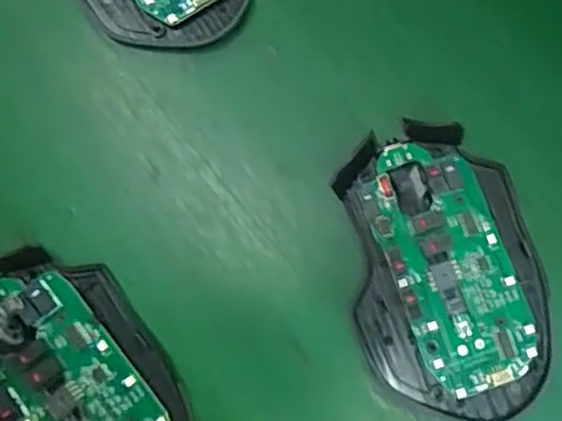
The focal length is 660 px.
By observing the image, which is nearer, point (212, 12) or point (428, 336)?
point (428, 336)

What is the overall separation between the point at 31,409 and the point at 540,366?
19.2 cm

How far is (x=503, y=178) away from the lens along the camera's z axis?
0.860 feet

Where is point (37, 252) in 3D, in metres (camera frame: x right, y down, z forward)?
(-0.095, 0.015, 0.272)

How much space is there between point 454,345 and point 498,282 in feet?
0.095

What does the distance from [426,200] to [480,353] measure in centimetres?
6.1

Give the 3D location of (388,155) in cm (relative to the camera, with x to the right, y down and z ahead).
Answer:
(4.3, -2.3, 26.3)

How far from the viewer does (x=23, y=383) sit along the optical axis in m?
0.265

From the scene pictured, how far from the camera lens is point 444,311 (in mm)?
253

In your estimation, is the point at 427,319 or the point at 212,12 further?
the point at 212,12

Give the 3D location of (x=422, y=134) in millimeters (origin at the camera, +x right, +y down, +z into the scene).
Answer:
(57, -31, 262)

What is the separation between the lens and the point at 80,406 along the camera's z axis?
26.3 cm

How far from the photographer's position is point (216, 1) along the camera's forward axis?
0.281 m

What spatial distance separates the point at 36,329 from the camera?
0.266 metres

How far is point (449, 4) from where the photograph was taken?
310 mm

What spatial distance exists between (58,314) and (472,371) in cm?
15.9

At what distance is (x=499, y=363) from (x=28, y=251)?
0.610 feet

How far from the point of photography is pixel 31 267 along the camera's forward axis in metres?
0.274

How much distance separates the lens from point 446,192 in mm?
256

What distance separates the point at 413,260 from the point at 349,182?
4.0 centimetres
